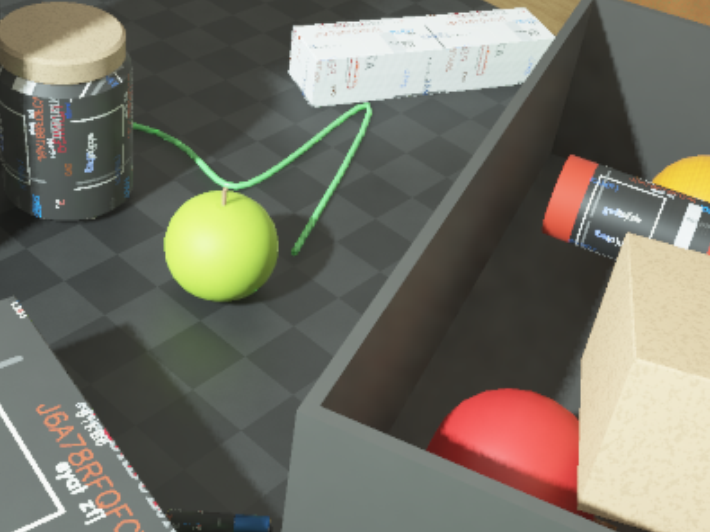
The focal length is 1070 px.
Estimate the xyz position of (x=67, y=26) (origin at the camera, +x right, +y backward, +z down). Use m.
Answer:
(-0.154, -0.574, -0.129)

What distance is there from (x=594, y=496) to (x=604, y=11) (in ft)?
1.197

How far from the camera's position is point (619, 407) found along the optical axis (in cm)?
37.1

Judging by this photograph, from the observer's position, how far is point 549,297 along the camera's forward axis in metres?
0.611

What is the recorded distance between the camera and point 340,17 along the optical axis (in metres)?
0.849

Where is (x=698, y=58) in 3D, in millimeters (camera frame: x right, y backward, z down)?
(208, -647, -126)

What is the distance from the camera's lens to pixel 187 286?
559mm

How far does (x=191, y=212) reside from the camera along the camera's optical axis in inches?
21.76

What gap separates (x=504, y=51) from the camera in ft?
2.535

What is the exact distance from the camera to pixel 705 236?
1.719 ft

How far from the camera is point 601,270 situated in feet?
2.085
